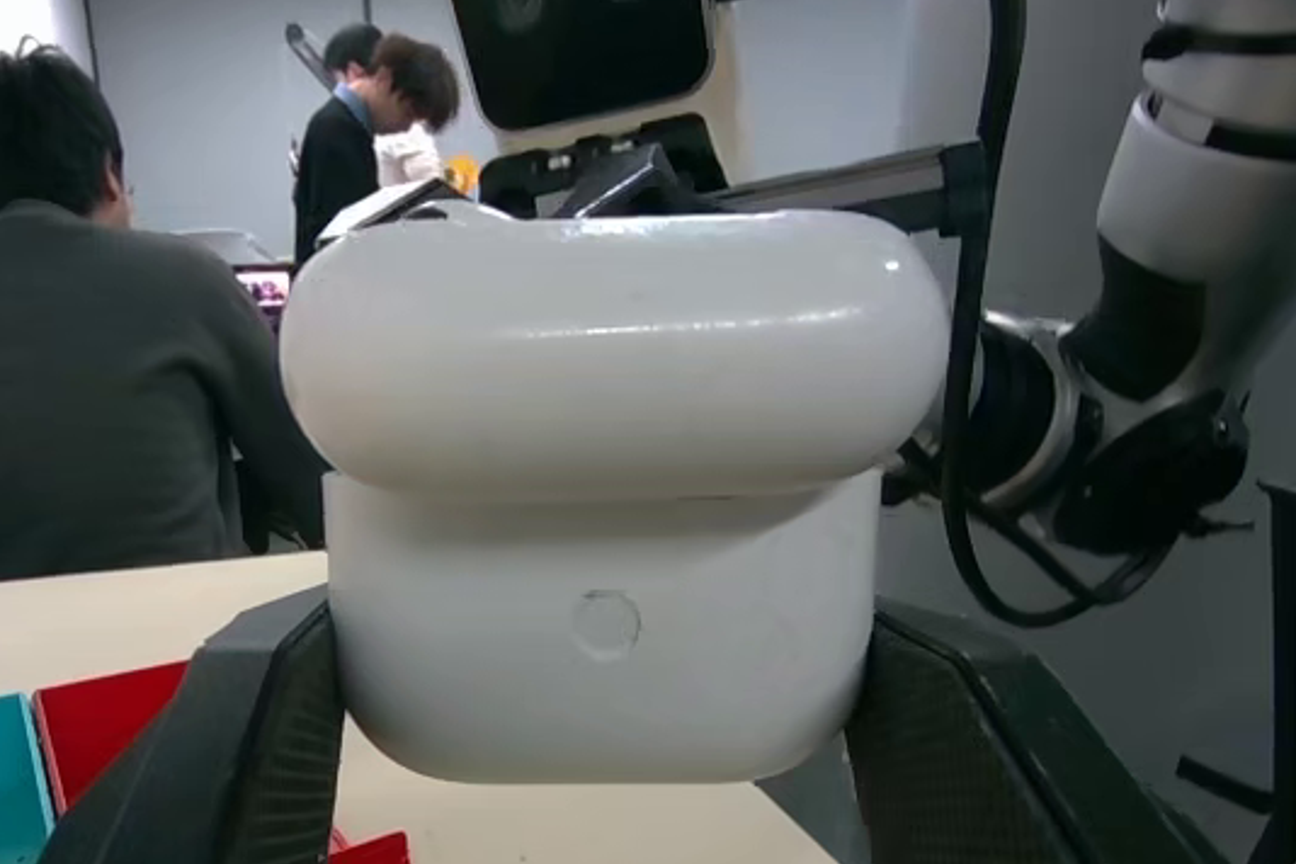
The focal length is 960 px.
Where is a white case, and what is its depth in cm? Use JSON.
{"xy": [605, 578], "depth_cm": 8.3}
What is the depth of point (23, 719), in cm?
33.7
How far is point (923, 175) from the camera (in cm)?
15.2
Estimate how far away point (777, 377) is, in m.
0.07
